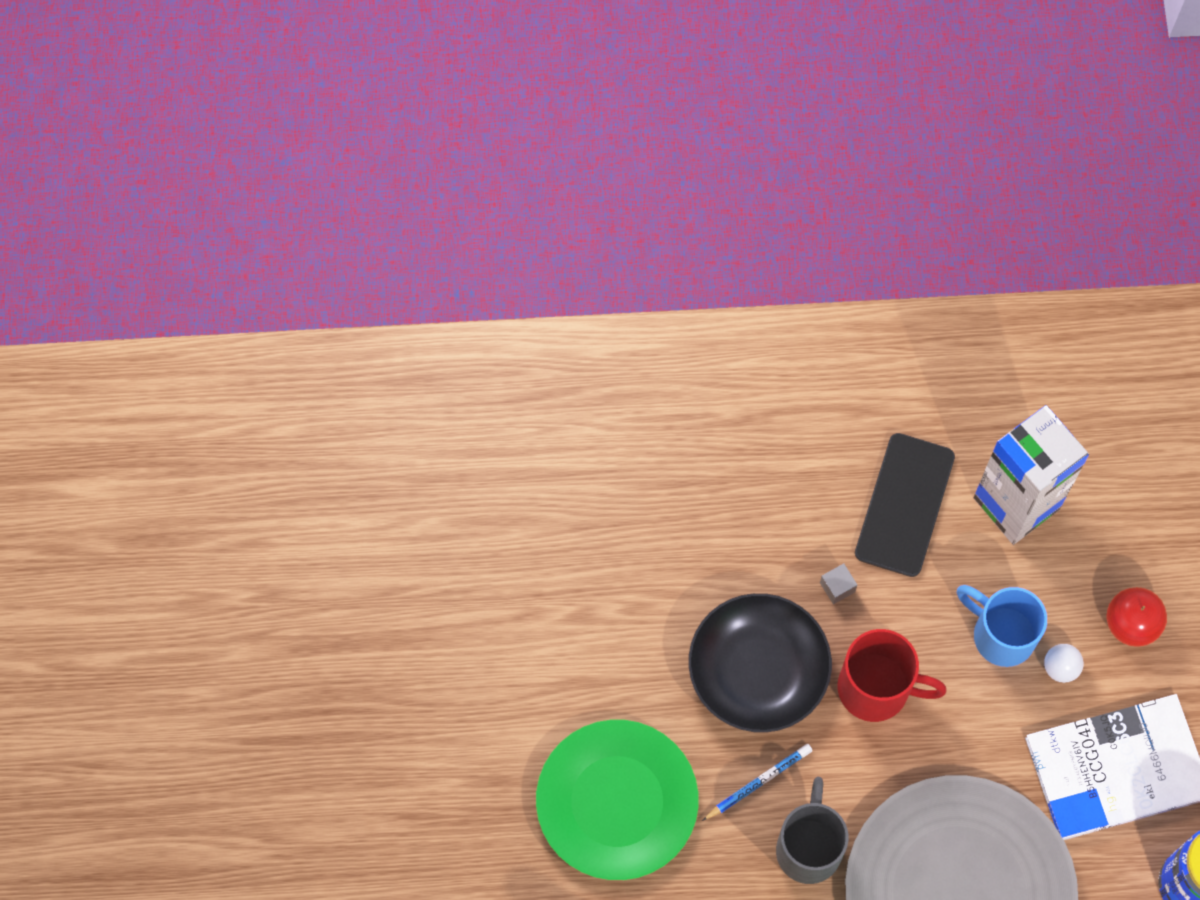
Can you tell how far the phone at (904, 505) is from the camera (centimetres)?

about 294 cm

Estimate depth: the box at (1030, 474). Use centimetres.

about 275 cm

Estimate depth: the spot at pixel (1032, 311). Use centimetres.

about 303 cm

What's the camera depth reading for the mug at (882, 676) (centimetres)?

about 288 cm

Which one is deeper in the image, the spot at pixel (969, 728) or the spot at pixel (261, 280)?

the spot at pixel (261, 280)

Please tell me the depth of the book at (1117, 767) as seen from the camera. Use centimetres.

about 283 cm

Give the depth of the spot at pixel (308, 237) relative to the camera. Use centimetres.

about 384 cm

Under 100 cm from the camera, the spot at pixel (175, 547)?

nope

